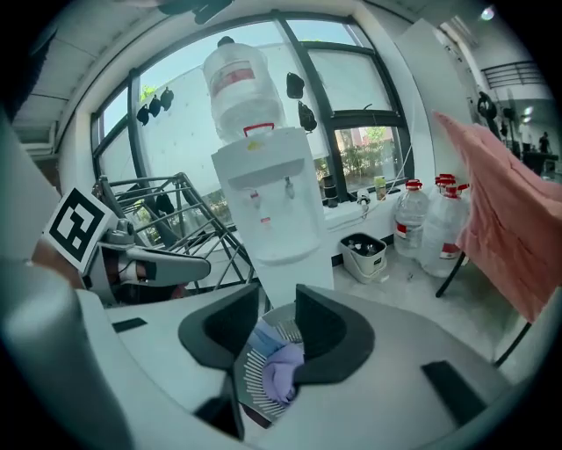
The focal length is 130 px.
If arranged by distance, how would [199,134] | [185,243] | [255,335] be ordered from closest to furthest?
[255,335], [185,243], [199,134]

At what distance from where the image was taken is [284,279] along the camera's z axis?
0.494m

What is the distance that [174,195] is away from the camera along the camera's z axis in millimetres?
1037

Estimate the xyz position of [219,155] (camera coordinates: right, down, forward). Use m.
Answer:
(-0.175, -0.195, 0.351)

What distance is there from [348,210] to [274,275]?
0.660 m

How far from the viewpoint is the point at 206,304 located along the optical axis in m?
0.067

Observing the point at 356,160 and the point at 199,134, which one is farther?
the point at 356,160

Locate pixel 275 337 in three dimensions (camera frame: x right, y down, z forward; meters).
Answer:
(-0.013, 0.412, 0.378)

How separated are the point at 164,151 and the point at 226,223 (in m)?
0.905

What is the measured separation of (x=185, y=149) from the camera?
0.926 meters

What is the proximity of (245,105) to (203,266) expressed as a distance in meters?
0.475

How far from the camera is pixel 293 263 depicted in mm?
471

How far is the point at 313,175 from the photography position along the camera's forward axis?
0.387m

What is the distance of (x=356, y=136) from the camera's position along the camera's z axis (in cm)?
97.0

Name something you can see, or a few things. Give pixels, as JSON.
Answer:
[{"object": "small bin", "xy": [365, 255]}]

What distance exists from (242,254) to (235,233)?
1.087 ft

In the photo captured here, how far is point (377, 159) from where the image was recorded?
1.050m

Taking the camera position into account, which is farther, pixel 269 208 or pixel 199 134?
pixel 199 134
